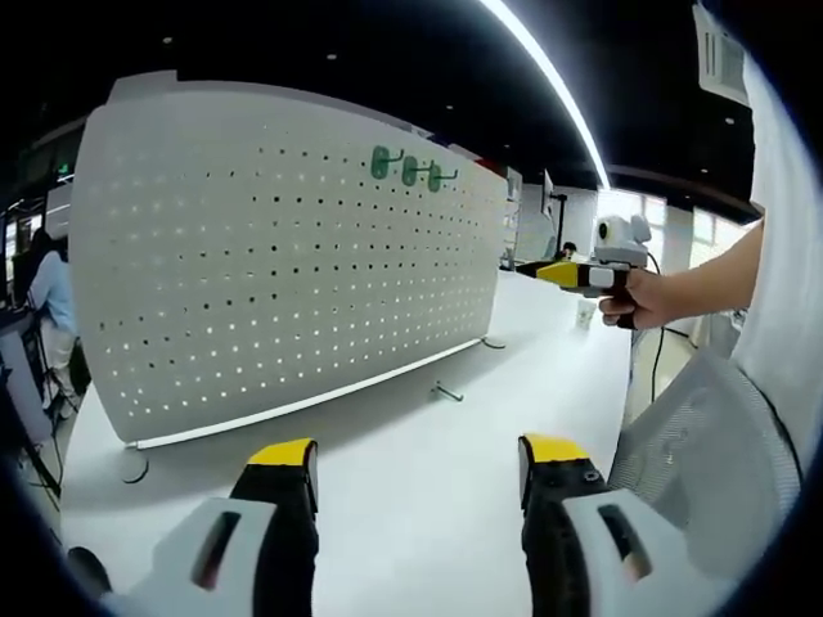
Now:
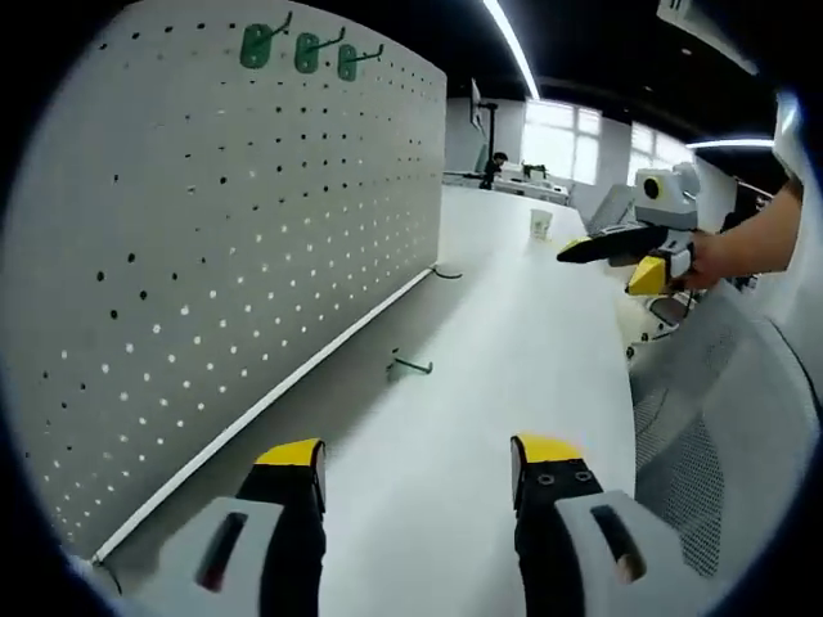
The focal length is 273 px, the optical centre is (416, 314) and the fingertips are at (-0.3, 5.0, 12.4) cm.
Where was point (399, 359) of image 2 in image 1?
[440, 387]
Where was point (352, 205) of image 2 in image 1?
[419, 279]
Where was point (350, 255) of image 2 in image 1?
[410, 314]
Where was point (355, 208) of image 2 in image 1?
[420, 282]
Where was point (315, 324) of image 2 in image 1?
[362, 360]
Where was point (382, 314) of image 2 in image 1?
[432, 363]
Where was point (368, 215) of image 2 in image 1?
[429, 288]
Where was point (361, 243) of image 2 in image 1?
[420, 308]
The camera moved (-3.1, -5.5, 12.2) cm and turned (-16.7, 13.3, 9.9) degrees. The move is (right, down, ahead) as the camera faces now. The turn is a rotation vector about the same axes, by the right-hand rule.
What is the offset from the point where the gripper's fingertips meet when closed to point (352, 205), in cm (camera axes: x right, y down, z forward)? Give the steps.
In image 1: (419, 279)
Lens distortion: too large to triangulate
Depth ≈ 26.7 cm
Right of the camera ≈ -6.7 cm
Down from the camera ≈ -11.6 cm
Offset = (right, down, depth) - fingertips = (-6.7, -11.6, 26.7) - (-0.3, 5.0, 12.4) = (-6.4, -16.6, 14.3) cm
Between the fingers? no
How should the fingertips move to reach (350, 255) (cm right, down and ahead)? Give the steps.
In image 1: (410, 314)
Lens distortion: too large to triangulate
Depth ≈ 29.1 cm
Right of the camera ≈ -7.3 cm
Down from the camera ≈ -6.6 cm
Offset = (right, down, depth) - fingertips = (-7.3, -6.6, 29.1) - (-0.3, 5.0, 12.4) = (-7.0, -11.6, 16.7) cm
Between the fingers? no
